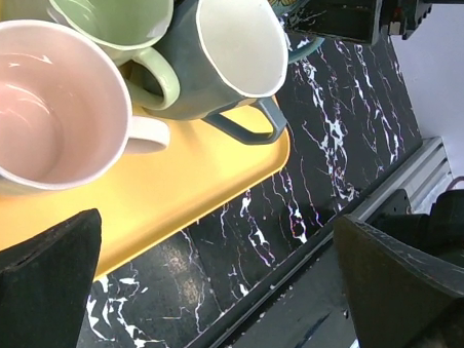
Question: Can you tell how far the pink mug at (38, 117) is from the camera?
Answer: 273 mm

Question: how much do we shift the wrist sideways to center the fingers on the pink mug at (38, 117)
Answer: 126 mm to the left

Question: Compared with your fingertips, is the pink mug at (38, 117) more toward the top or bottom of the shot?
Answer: top

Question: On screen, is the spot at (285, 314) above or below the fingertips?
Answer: below

